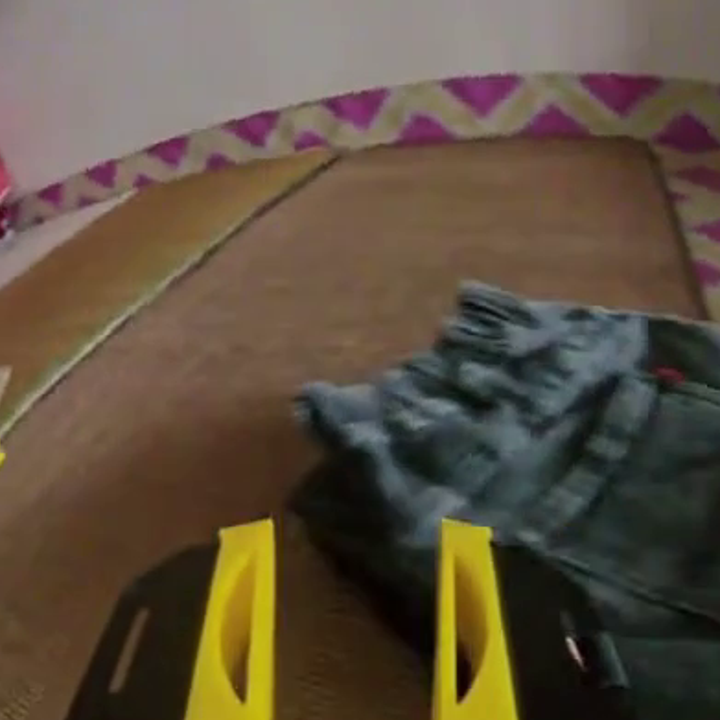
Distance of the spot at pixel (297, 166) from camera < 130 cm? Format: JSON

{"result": false}

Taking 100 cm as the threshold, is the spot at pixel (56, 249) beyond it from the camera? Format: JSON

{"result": true}

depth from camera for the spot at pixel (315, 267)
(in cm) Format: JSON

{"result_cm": 97.0}

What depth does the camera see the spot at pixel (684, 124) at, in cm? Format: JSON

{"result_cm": 138.6}

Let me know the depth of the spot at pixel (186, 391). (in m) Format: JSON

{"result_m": 0.731}

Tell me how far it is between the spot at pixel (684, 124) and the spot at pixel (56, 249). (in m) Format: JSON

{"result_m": 2.053}

